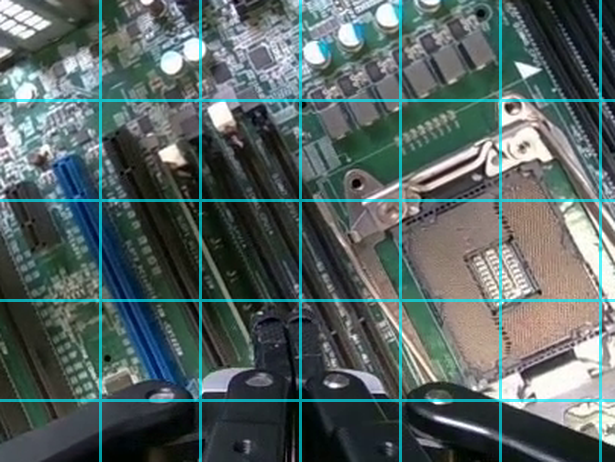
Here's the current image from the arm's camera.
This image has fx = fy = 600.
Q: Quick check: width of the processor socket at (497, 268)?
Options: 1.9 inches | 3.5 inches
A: 1.9 inches
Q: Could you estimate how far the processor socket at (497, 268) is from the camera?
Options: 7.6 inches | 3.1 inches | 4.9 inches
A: 7.6 inches
